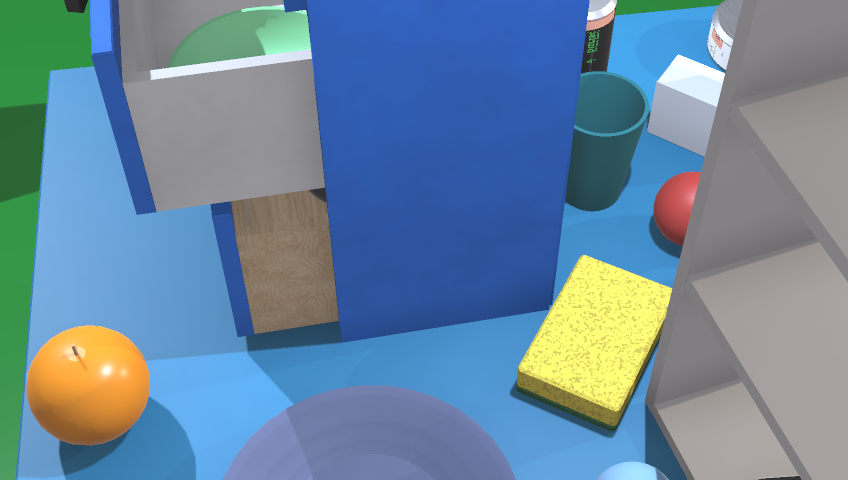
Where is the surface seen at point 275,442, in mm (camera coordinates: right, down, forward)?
(-98, 133, 805)

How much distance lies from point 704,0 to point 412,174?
6.225ft

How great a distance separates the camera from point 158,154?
2.366 feet

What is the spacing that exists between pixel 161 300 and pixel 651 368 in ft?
1.178

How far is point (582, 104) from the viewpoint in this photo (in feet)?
3.071

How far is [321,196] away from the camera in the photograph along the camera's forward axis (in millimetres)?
919

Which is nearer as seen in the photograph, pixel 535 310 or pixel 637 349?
pixel 637 349

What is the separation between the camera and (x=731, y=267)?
72.4cm

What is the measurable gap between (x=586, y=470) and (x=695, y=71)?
0.346m

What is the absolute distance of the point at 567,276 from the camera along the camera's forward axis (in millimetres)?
914

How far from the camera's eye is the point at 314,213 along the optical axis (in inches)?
37.05

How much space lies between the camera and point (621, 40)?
3.552 ft

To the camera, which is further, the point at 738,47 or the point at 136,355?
the point at 136,355

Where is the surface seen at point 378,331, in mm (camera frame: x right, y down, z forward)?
(-33, 65, 875)

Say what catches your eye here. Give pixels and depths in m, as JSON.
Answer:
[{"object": "box", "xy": [686, 104], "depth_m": 0.964}, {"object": "cup", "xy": [603, 151], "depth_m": 0.891}]

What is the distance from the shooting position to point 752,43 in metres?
0.583

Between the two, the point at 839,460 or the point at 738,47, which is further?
the point at 839,460

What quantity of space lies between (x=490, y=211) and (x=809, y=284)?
0.204m
